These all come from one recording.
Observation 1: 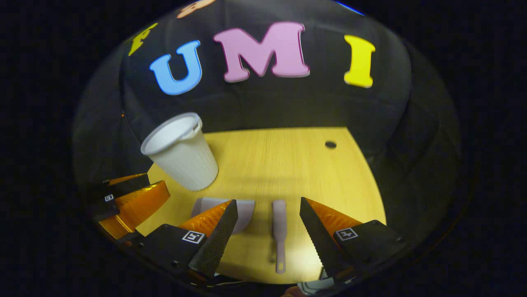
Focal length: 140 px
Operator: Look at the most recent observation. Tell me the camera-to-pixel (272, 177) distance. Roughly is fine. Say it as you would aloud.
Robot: thirty-nine centimetres
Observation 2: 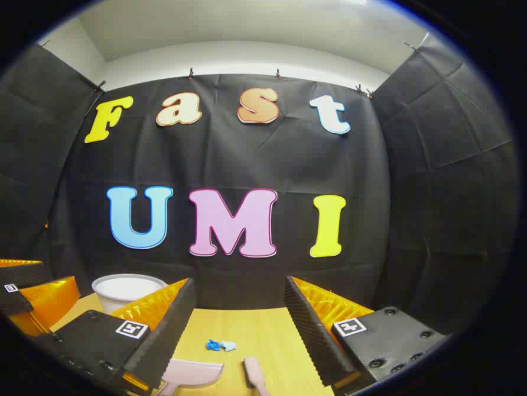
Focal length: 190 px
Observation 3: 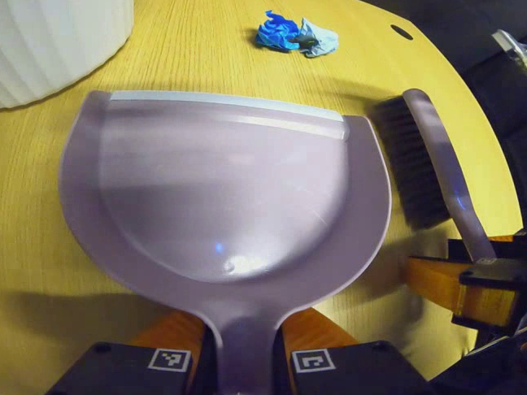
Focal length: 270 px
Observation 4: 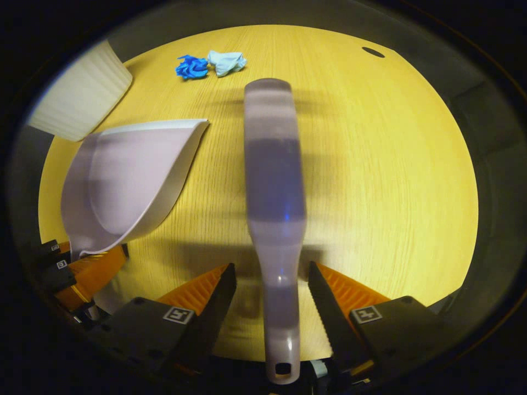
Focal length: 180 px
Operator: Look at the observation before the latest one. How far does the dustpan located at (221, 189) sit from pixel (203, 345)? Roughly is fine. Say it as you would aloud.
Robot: seven centimetres
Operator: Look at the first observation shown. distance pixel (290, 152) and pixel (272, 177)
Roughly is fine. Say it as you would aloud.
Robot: thirteen centimetres
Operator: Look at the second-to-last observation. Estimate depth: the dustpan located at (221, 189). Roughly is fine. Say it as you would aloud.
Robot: eleven centimetres
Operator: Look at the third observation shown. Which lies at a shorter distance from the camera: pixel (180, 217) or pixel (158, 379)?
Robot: pixel (158, 379)
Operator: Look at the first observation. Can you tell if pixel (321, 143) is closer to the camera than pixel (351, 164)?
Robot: no
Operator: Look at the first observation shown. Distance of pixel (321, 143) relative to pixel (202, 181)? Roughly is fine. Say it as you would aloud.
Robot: forty-five centimetres
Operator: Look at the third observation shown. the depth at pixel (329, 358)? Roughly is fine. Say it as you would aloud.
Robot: seven centimetres
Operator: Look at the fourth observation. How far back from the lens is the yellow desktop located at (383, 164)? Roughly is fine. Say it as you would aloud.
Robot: thirteen centimetres
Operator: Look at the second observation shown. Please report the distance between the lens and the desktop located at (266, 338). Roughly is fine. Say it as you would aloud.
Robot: forty-six centimetres
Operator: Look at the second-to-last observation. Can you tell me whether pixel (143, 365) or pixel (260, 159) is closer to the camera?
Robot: pixel (143, 365)
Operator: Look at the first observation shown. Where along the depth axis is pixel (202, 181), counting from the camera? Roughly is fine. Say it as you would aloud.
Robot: thirty-five centimetres
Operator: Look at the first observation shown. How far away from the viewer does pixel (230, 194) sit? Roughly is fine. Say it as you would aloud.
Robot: thirty-six centimetres
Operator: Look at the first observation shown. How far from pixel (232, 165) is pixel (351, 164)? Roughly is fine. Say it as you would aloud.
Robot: forty-two centimetres
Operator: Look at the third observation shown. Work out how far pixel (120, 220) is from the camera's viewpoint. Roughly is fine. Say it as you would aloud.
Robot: ten centimetres
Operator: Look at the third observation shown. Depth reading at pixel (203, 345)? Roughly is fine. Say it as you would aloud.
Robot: eight centimetres
